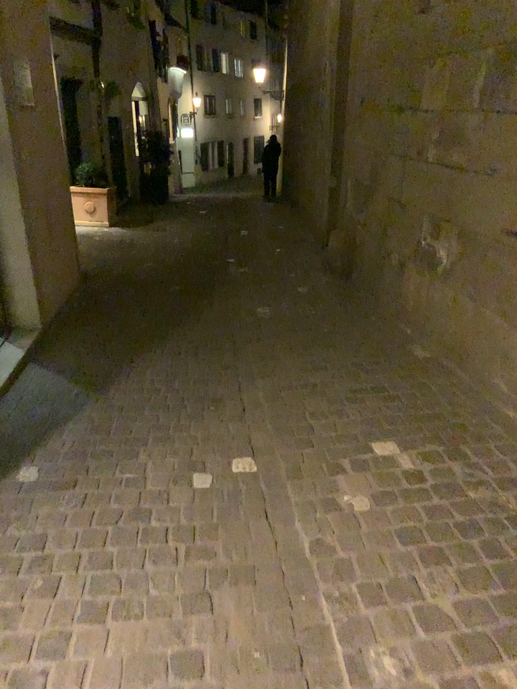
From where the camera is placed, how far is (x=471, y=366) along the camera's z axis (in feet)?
10.2

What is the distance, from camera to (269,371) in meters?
3.36

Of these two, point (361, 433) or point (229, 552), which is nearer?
point (229, 552)

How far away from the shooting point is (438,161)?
134 inches

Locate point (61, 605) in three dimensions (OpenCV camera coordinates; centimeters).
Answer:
(-58, 80, 170)

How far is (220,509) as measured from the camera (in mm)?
2166

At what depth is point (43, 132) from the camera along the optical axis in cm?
406

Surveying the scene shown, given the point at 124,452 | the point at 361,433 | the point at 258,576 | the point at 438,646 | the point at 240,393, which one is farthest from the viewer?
the point at 240,393

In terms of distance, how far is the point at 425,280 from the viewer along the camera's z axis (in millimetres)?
3615

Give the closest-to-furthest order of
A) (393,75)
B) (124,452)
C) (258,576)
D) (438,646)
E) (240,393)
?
1. (438,646)
2. (258,576)
3. (124,452)
4. (240,393)
5. (393,75)

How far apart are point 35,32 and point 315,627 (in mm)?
4168

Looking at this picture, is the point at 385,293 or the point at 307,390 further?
the point at 385,293

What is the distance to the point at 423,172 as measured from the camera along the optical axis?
3611 millimetres

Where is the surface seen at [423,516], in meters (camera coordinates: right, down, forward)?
(0.60, 0.65, 2.09)

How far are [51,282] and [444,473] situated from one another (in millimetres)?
3032

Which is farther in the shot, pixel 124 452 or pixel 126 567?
pixel 124 452

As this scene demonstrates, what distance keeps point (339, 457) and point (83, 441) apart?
1.14m

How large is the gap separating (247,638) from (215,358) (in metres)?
2.07

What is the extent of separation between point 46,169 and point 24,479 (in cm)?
260

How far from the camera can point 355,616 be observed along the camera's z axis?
1.69 m

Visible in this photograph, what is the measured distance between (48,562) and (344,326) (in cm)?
266

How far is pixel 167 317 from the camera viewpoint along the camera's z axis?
4238 millimetres

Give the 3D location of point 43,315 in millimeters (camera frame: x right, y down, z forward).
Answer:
(-1456, -150, 3896)
